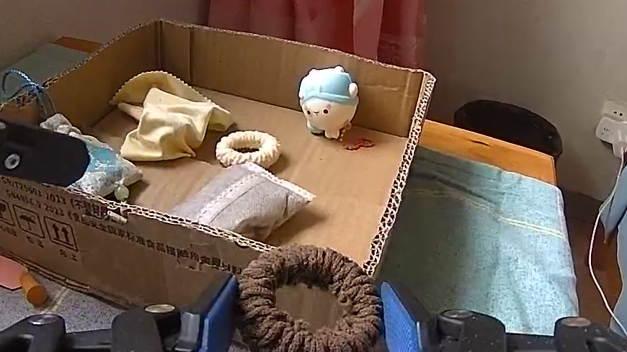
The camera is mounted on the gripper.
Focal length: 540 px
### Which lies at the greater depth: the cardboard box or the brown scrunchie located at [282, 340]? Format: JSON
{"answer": "cardboard box"}

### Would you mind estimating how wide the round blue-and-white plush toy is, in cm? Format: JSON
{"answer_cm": 4.4}

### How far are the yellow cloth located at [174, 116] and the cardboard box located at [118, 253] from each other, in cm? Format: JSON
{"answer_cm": 14.1}

